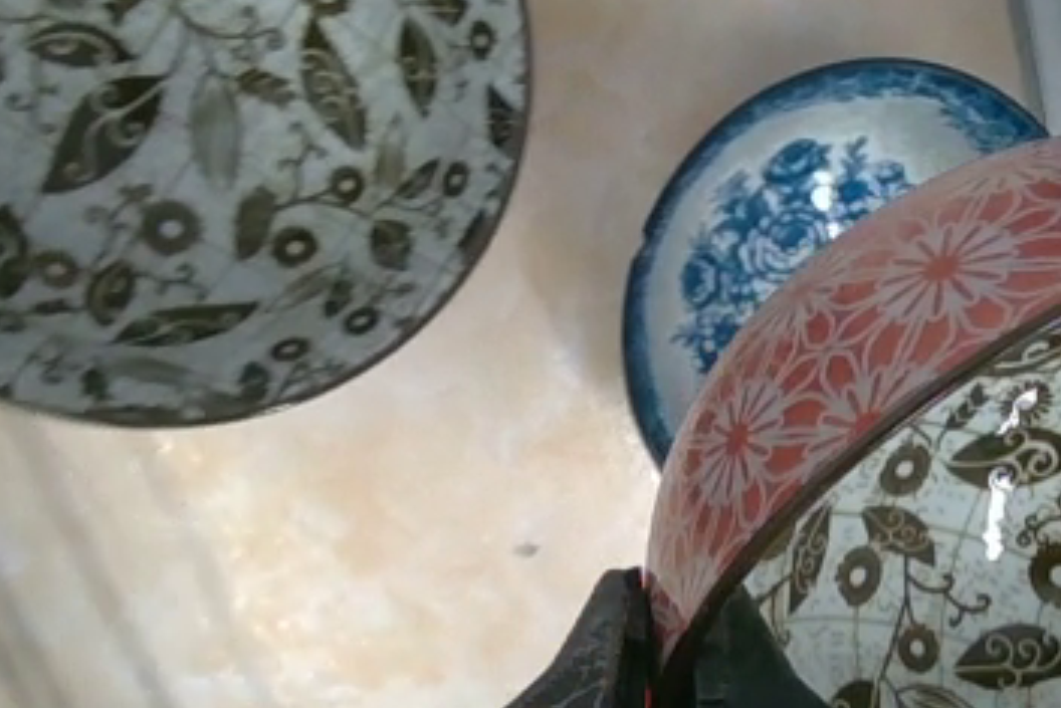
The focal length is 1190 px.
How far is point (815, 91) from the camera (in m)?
0.263
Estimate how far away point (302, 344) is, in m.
0.201
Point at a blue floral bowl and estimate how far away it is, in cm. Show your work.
Location: (842, 137)
Opposite edges: (625, 346), (952, 70)
Size in the image = sqrt((952 - 625)^2 + (346 - 70)^2) = 428 px
Actual size ≈ 9.8 cm
Depth = focal length * actual size / size in the image = 1190 * 9.8 / 428 = 27.2 cm
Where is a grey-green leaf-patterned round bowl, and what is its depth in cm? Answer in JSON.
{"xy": [140, 40], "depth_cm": 21.6}
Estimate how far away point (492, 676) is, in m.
0.333
